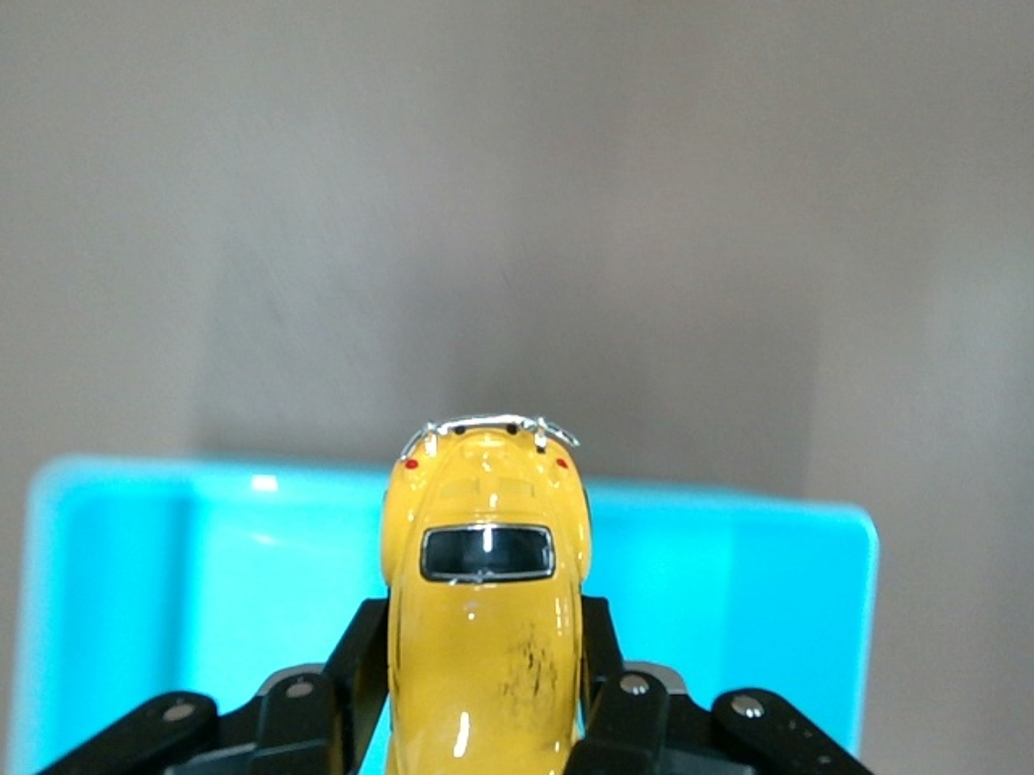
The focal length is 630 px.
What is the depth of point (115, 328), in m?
0.297
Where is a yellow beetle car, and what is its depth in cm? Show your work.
Position in the image: (487, 541)
Edge pixels: (390, 594), (579, 594)
Apparent size = 579 - 390 = 189 px
True size ≈ 3.9 cm
Distance = focal length * true size / apparent size = 630 * 3.9 / 189 = 13.0 cm
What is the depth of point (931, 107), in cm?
38.2
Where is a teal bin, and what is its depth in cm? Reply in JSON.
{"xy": [202, 577], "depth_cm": 30.1}
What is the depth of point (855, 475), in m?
0.378
